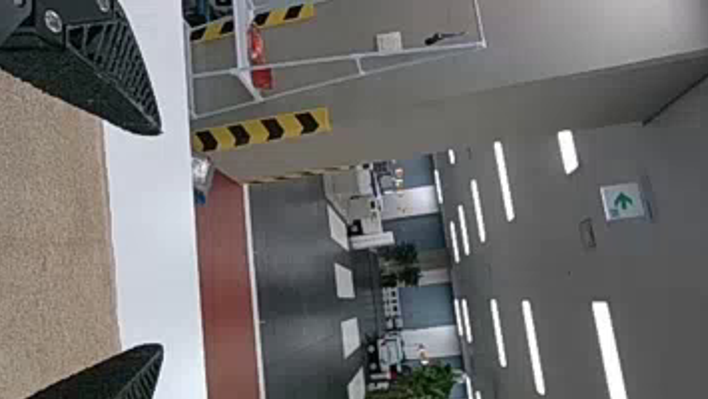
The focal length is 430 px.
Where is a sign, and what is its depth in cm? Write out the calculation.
Pixel: (623, 202)
Edges: (621, 184), (626, 217)
Size in pixels = sqrt((626 - 621)**2 + (217 - 184)**2) = 33 px
True size ~ 22.1 cm
Distance from the camera = focal length * true size / size in pixels = 430 * 22.1 / 33 = 288.0 cm
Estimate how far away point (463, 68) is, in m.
2.132
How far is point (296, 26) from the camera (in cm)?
234.3
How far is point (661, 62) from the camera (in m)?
2.004
